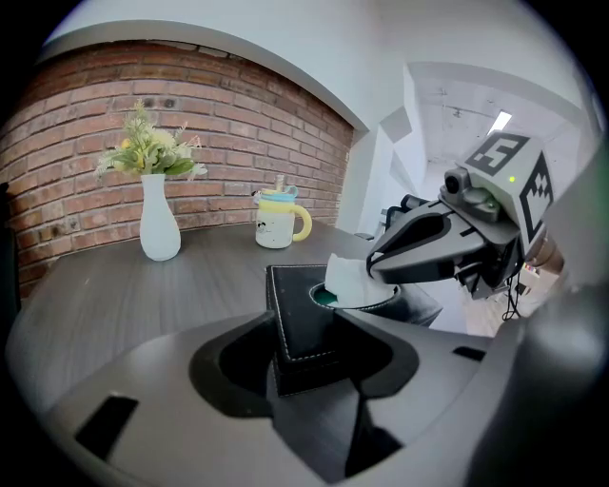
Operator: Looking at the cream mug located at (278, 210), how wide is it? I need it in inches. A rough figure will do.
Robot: 6 in
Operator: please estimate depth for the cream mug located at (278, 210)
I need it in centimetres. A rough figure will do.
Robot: 39 cm
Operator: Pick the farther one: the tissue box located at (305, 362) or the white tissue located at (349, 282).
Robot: the white tissue
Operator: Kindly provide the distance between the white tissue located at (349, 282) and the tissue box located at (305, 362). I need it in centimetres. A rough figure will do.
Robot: 9 cm
